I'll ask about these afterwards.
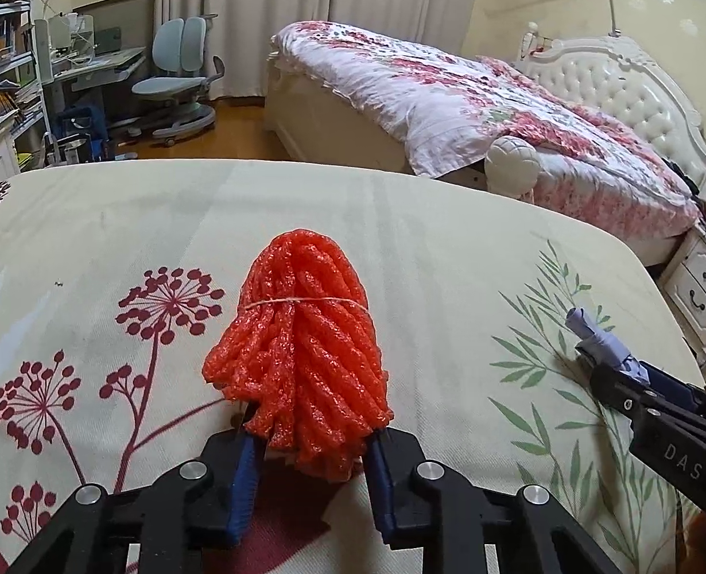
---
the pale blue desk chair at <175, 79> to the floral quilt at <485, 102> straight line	196.3 centimeters.
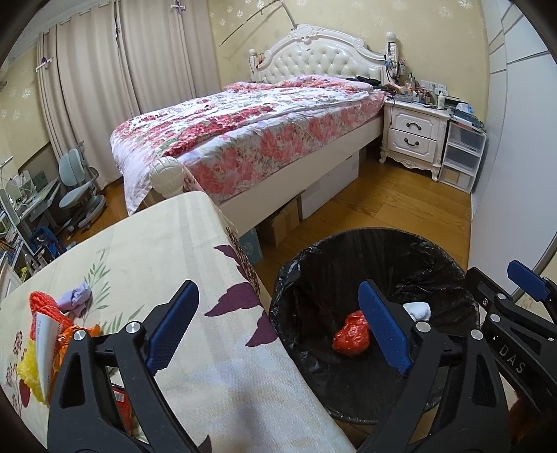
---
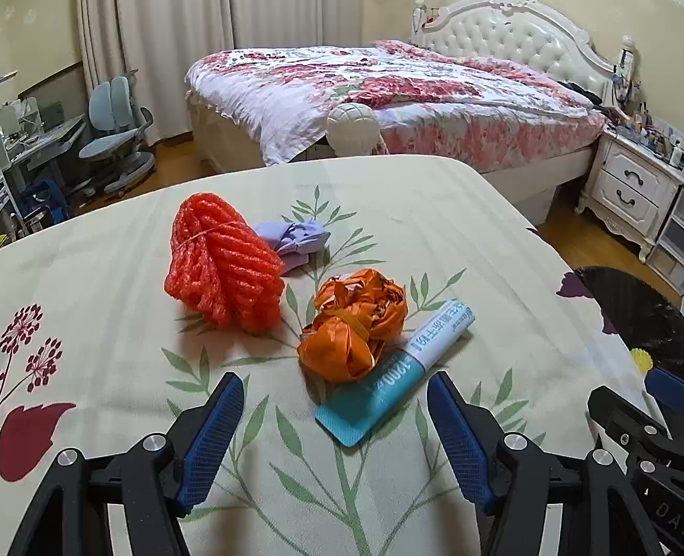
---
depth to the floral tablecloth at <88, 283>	20.0 centimeters.
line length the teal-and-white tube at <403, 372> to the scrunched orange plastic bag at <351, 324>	3.5 centimeters.
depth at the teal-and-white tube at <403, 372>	13.9 centimeters.
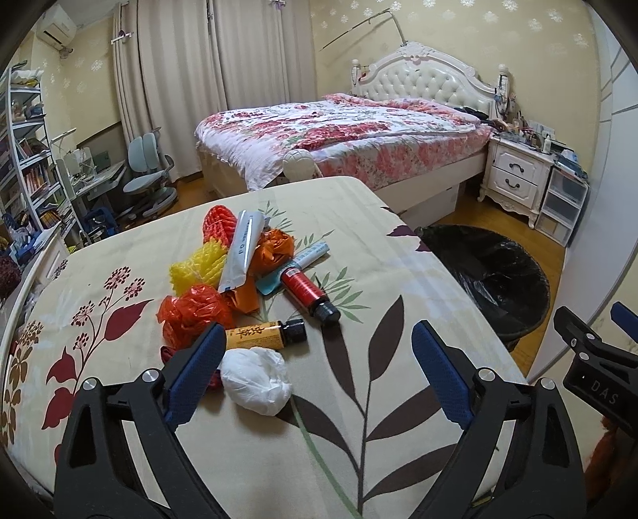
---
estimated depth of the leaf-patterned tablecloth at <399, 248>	29.1 centimeters.
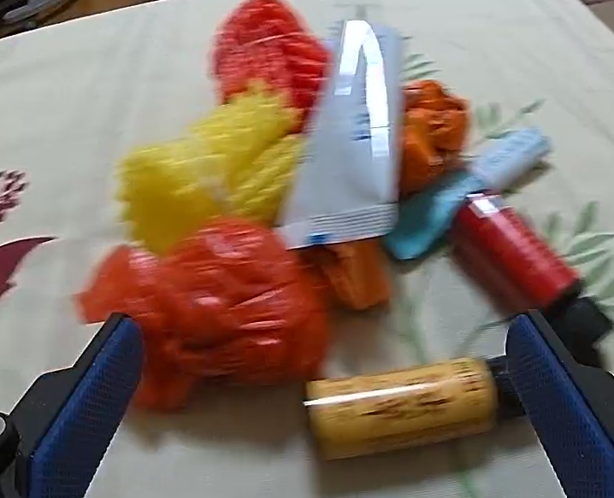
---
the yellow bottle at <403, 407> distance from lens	13.5 centimeters.
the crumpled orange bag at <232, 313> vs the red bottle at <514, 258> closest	The crumpled orange bag.
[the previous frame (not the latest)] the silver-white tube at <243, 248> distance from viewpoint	22.2 centimeters.
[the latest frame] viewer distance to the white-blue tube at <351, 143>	16.4 centimeters.
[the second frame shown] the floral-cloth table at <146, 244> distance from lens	23.5 centimeters.
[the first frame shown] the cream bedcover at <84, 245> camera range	18.4 centimeters.
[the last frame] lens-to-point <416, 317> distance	17.7 centimeters.
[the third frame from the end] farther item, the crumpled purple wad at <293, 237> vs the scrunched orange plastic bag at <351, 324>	The crumpled purple wad.
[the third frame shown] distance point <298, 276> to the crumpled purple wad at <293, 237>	2.5 centimeters.
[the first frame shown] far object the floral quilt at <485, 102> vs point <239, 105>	Point <239, 105>.
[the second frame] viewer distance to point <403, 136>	134.8 centimeters.
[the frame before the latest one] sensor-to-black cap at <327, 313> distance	20.1 centimeters.
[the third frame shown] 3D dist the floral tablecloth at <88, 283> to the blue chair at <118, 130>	240.9 centimeters.
